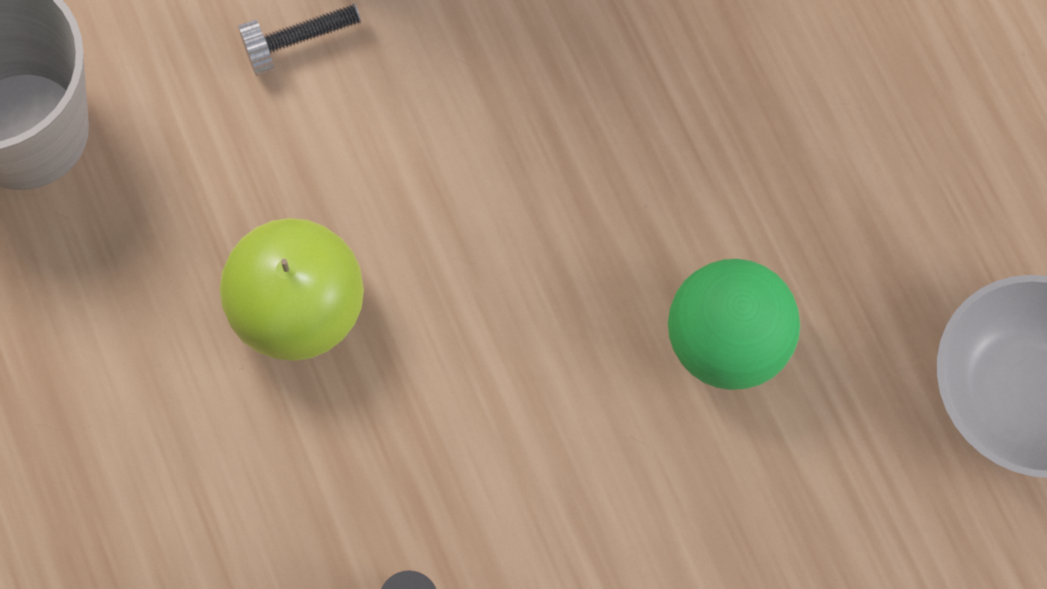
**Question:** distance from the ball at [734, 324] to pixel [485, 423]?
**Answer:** 4.6 in

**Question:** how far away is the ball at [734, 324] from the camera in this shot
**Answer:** 30.0 in

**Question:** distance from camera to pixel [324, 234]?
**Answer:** 30.6 in

